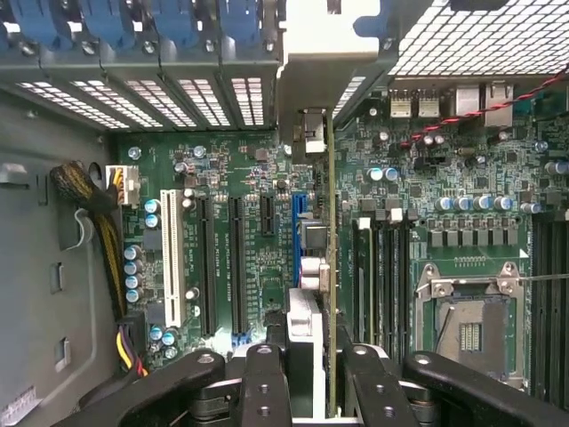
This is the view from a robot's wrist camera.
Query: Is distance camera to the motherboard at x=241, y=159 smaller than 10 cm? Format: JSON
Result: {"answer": false}
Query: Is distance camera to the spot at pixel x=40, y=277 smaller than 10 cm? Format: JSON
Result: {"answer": false}
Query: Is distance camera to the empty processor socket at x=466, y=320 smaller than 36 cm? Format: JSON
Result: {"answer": true}
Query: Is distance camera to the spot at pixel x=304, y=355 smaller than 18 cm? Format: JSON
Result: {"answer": true}
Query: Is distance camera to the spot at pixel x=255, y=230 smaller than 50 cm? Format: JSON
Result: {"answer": true}
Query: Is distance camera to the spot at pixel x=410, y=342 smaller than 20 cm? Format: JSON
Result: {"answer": false}
